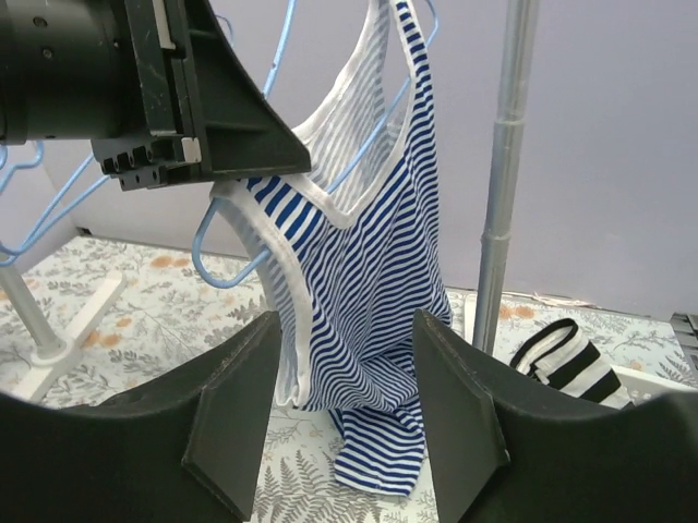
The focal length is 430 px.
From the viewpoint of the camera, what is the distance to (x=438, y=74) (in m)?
0.56

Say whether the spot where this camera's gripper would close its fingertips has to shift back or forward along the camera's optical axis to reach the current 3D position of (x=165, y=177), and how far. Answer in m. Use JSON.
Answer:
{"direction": "forward", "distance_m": 0.030}

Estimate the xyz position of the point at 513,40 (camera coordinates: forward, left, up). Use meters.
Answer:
(0.295, -0.114, 0.157)

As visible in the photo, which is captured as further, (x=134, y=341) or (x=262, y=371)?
(x=134, y=341)

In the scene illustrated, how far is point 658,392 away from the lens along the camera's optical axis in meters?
0.45

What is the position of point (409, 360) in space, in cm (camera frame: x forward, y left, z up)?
(48.1, -6.7, -10.5)

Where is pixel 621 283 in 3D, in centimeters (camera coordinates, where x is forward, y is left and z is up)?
(66.7, -42.7, -2.8)

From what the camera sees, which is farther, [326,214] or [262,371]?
[326,214]

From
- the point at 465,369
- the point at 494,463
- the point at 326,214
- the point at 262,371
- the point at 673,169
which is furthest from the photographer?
the point at 673,169

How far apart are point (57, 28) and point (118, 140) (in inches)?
1.81

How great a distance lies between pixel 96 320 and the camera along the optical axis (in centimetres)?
67.3

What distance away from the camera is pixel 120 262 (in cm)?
81.3

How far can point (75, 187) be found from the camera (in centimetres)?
85.6

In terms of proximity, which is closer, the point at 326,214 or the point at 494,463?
the point at 494,463

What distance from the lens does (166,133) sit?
162 mm

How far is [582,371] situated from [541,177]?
0.28m

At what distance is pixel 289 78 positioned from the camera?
61.2 cm

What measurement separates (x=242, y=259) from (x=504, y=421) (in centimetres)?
78.6

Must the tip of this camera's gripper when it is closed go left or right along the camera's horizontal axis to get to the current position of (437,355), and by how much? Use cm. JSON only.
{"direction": "right", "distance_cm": 2.3}

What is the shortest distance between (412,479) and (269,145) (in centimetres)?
38.6

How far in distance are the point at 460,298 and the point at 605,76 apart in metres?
0.36

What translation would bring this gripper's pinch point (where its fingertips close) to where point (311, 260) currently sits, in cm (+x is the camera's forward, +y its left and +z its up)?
(11.9, 2.2, 2.2)

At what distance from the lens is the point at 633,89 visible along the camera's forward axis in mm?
513

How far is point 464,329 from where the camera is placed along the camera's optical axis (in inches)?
24.80

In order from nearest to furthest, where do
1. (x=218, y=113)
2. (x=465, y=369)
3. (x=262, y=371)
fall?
(x=465, y=369) < (x=262, y=371) < (x=218, y=113)

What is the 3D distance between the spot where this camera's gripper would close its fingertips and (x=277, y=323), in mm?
24

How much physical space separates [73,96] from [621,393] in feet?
1.74
